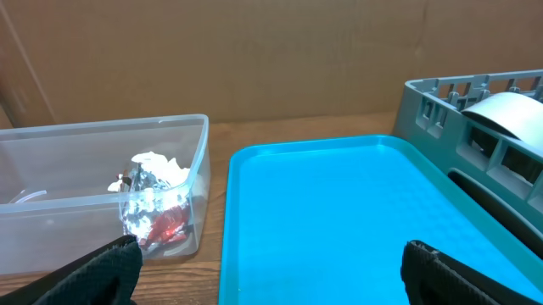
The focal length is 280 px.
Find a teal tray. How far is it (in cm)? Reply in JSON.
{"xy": [334, 198], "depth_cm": 36.9}
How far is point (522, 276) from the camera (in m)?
0.259
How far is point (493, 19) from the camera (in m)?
0.547
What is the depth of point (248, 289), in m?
0.262
